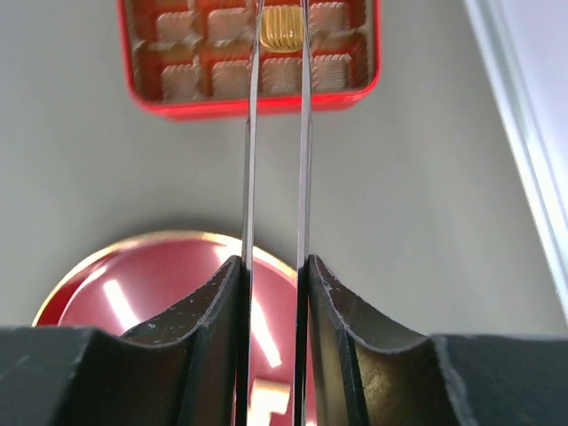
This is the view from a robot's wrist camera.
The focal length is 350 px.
Q1. If each half of the frame held a separate inventory, which half's inventory, left or right, would contain the red plate near (137,277)?
A1. Left

Q2. To drag the red compartment box near (186,48) away from the centre of the photo, which way should it be pulled, right or left?
A2. Left

